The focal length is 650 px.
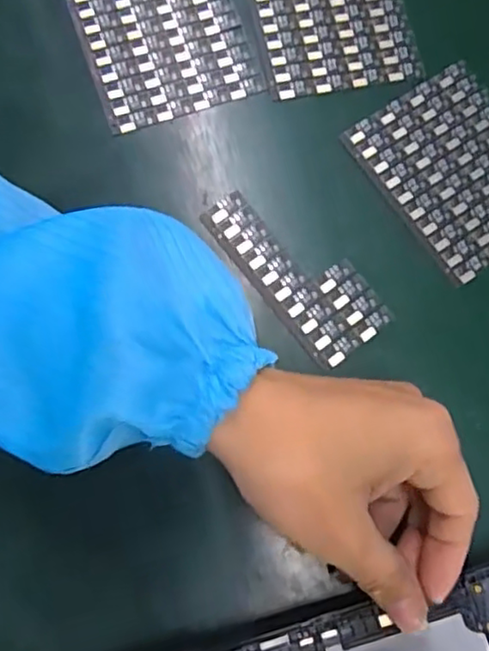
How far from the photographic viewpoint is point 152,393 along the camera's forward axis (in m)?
0.218

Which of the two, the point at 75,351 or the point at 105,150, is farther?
the point at 105,150

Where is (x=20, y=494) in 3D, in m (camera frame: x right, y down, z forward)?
(-0.103, 0.078, 0.305)

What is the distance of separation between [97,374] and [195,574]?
0.133 metres

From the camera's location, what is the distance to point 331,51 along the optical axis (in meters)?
0.350

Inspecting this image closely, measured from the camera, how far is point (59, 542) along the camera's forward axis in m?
0.303

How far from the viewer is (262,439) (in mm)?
224

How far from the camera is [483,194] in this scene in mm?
333

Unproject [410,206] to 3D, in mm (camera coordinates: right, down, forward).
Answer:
(84, -60, 329)

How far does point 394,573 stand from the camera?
24.6 cm

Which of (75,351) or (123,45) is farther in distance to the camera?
(123,45)

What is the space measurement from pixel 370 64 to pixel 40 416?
251 mm

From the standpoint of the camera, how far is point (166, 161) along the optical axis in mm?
330

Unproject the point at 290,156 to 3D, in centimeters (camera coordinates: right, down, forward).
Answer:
(2.4, -8.7, 33.7)

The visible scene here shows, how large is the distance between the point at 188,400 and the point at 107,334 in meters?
0.035

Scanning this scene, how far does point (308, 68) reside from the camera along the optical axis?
34.8 cm

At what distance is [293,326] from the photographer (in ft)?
1.033

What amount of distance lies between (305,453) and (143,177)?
0.171 meters

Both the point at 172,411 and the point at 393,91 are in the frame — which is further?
the point at 393,91

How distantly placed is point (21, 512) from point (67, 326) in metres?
0.129

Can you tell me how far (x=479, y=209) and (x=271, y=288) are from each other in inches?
4.56
